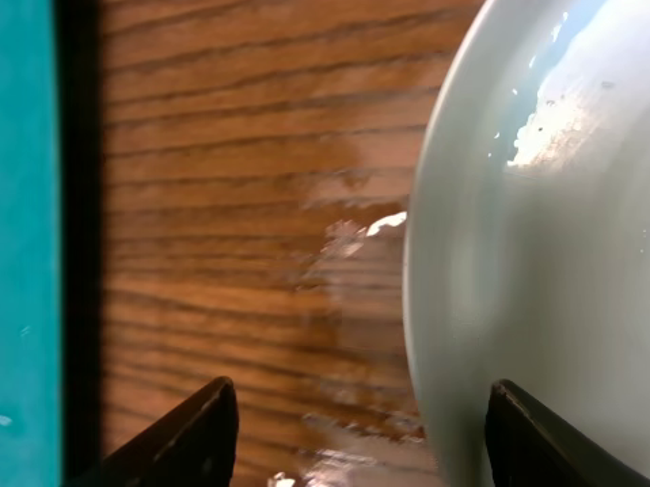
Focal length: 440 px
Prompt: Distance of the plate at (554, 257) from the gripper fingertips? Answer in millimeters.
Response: 54mm

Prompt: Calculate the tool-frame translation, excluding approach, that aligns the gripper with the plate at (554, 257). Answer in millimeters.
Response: right: 44mm, up: 27mm

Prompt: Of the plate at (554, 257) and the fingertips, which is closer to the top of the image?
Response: the plate at (554, 257)

